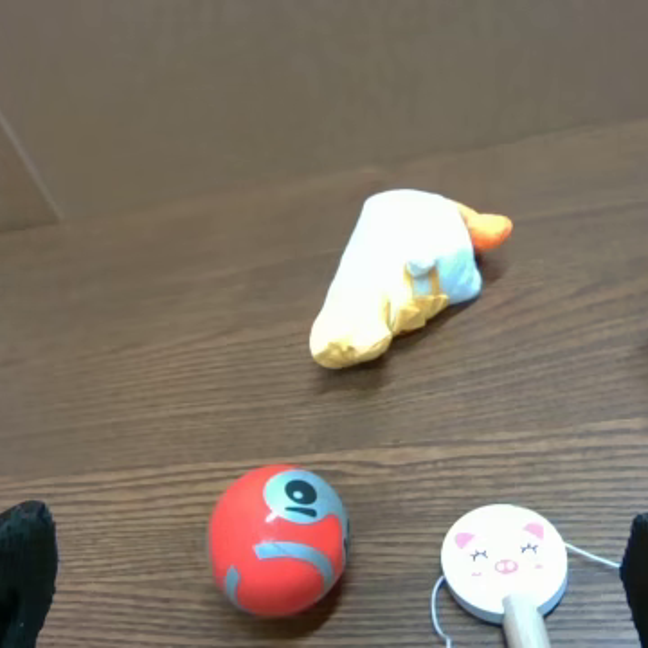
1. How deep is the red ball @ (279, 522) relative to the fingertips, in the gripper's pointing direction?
9.5 cm more.
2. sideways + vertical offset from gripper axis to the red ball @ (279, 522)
It's 2.4 cm left and 9.2 cm down.
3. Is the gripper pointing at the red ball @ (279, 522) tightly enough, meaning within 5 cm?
No
